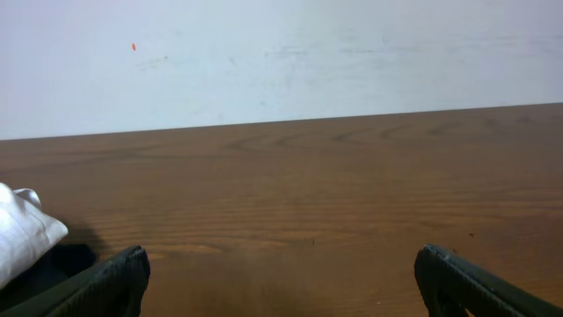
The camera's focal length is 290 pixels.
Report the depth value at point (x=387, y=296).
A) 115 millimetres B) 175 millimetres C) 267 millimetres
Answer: C
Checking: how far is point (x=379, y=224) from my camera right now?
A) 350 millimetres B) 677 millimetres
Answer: A
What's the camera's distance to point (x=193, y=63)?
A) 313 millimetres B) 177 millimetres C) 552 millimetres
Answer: C
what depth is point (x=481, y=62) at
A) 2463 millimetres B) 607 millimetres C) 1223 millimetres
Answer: B
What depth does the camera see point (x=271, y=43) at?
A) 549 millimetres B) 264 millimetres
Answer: A
